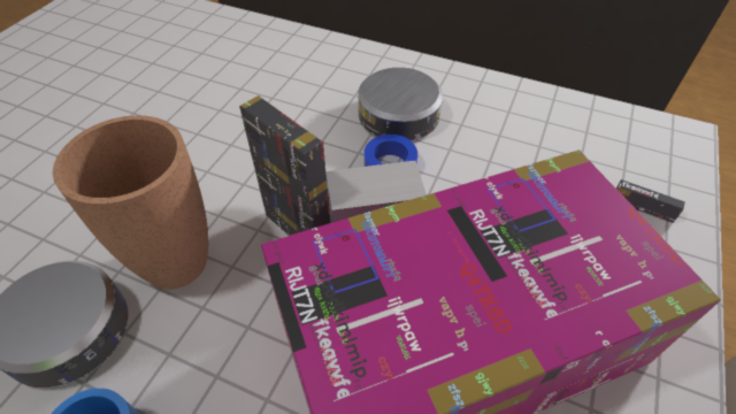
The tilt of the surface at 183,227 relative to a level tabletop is 87°.
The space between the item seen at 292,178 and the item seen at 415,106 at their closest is 121 millimetres.
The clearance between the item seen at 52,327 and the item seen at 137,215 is 13 millimetres.
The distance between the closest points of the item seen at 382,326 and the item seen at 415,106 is 135 millimetres.
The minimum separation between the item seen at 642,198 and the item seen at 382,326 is 73 millimetres.
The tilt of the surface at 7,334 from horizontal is 0°.
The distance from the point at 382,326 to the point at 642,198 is 290 millimetres.
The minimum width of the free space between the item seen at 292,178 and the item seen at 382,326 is 35 millimetres.
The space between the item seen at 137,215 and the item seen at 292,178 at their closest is 44 millimetres.
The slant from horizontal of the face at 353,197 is 0°.
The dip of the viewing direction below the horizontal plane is 50°.
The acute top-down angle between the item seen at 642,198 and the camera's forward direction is 61°.
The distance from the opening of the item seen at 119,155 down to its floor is 119 millimetres.
